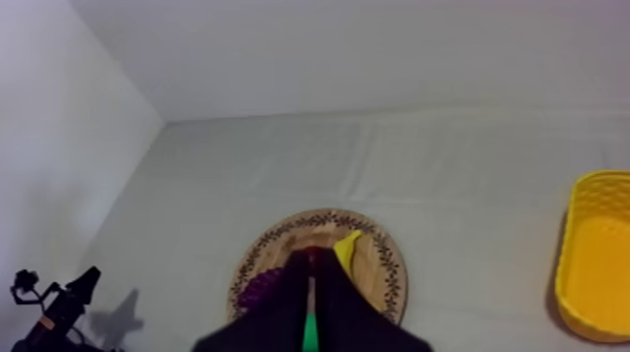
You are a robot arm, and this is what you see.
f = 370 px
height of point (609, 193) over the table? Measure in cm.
5.8 centimeters
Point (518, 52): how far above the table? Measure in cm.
11.7 centimeters
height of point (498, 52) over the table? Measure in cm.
11.8 centimeters
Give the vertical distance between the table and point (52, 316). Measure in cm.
19.9 centimeters
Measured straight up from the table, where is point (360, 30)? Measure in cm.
18.5 centimeters
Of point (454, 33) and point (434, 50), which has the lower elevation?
point (434, 50)
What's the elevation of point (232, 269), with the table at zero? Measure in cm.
0.0 centimeters
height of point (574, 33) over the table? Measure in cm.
15.8 centimeters
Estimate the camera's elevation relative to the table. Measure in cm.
51.2 centimeters
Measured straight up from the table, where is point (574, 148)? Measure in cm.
0.0 centimeters
